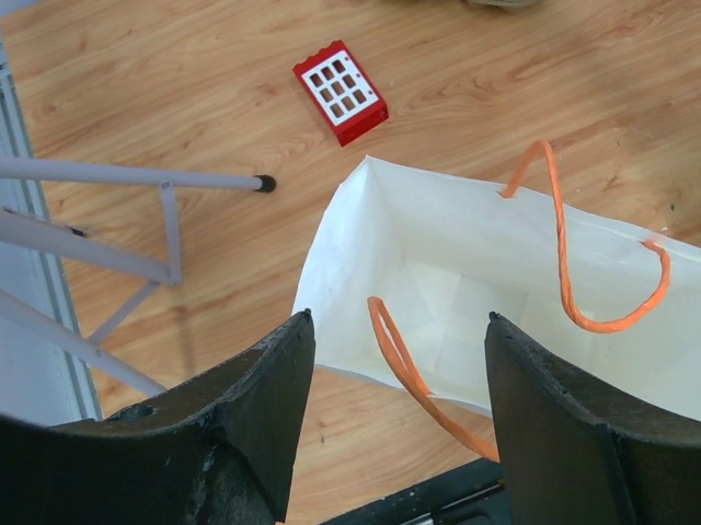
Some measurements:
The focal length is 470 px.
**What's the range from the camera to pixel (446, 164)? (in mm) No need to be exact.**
511 millimeters.

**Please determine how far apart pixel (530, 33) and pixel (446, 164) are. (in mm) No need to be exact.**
186 millimeters.

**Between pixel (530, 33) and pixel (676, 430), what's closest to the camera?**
Pixel (676, 430).

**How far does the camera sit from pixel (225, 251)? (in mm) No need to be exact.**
538 millimeters.

